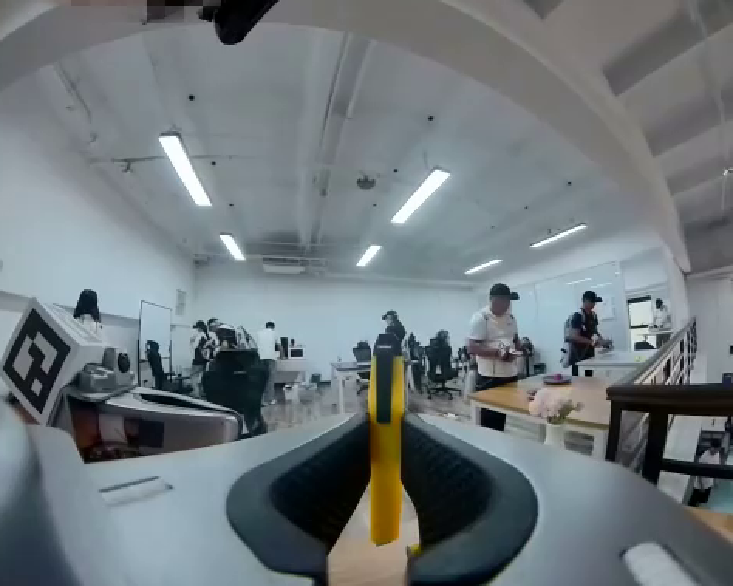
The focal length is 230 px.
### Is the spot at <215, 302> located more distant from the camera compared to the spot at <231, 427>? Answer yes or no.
yes

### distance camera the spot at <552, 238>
I'd estimate 3.63m.

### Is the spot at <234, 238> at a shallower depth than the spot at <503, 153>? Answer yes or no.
no

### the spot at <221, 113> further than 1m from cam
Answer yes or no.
yes

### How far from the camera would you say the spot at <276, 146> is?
2.65m from the camera.

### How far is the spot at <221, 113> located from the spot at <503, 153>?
Best guess: 3.66m.

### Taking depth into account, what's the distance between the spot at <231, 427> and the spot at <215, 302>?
Close to 6.36m.

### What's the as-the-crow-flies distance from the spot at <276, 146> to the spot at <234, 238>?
Looks like 1.86m.

